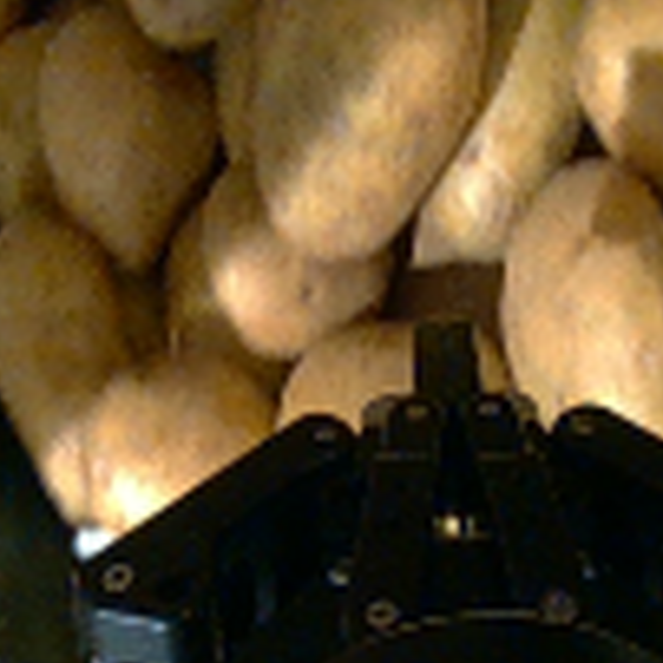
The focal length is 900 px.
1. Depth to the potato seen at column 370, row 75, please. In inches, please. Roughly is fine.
approximately 10 in
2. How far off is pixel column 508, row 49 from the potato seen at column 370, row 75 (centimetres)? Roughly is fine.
approximately 6 cm
